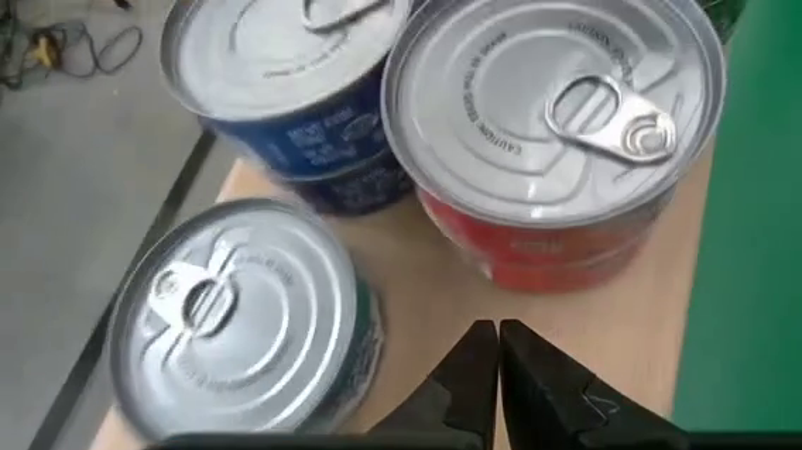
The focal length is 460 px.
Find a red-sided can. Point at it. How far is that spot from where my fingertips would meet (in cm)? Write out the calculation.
Where the fingertips would meet: pixel (498, 338), depth ≈ 11.0 cm
Red-sided can: pixel (551, 141), depth ≈ 11.1 cm
Ahead = object depth - fingertip depth = 11.1 - 11.0 = 0.1 cm
Right of the fingertips ≈ 1.3 cm
Down from the fingertips ≈ -4.7 cm
Total distance = √(ahead² + right² + down²) = √(0.1² + 1.3² + (-4.7)²) = 4.9 cm
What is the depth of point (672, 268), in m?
0.16
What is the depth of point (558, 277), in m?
0.14
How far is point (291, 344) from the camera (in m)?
0.14
